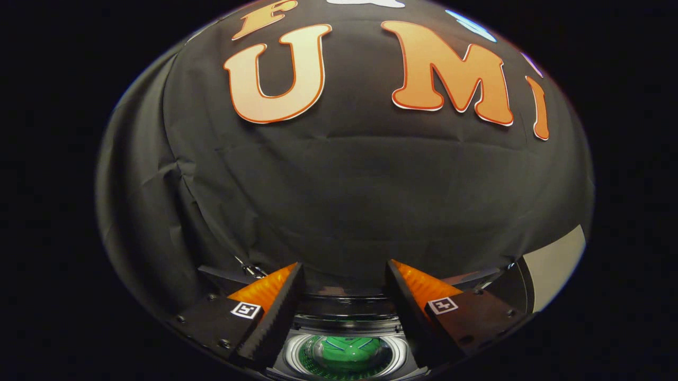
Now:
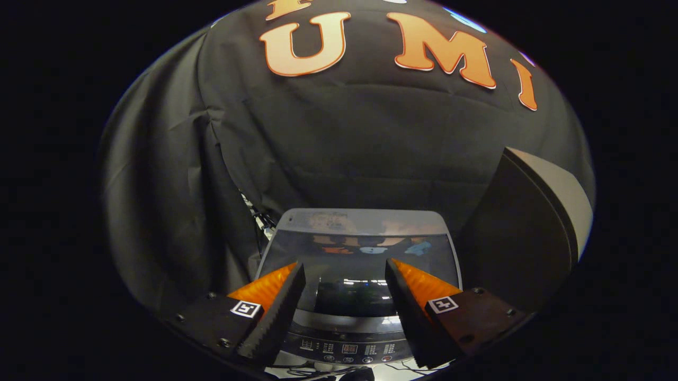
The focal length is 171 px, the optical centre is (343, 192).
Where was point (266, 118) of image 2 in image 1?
[241, 173]
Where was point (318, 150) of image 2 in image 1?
[301, 212]
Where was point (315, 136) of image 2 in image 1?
[297, 198]
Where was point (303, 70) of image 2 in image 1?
[275, 115]
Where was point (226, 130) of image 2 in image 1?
[200, 186]
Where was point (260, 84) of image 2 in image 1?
[231, 130]
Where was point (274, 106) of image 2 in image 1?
[248, 160]
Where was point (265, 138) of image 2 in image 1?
[244, 194]
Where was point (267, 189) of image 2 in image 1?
[253, 243]
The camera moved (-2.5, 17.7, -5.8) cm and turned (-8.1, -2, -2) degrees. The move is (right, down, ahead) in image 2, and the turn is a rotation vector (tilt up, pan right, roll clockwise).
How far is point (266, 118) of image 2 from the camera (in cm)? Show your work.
In image 1: (241, 173)
Lens distortion: too large to triangulate
Depth by eye ≈ 56.4 cm
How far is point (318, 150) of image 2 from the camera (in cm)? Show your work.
In image 1: (301, 212)
Lens distortion: too large to triangulate
Depth by eye ≈ 61.9 cm
